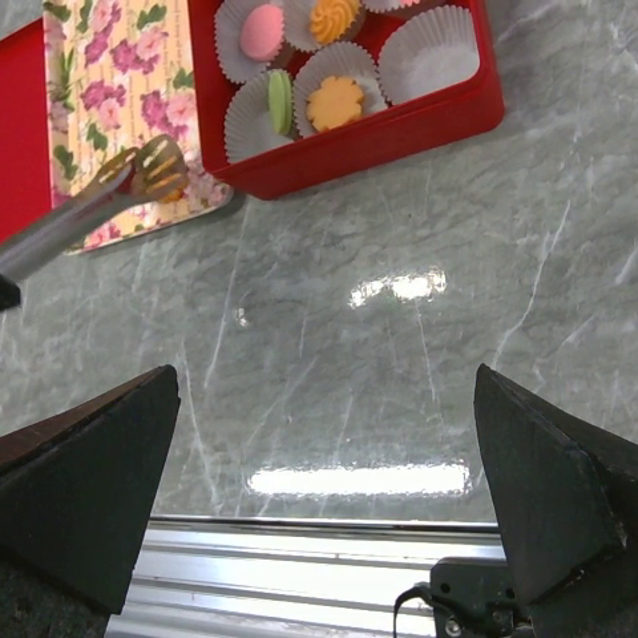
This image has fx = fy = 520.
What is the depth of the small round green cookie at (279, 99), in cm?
36.1
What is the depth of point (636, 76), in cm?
30.7
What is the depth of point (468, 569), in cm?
32.3
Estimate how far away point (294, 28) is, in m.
0.40
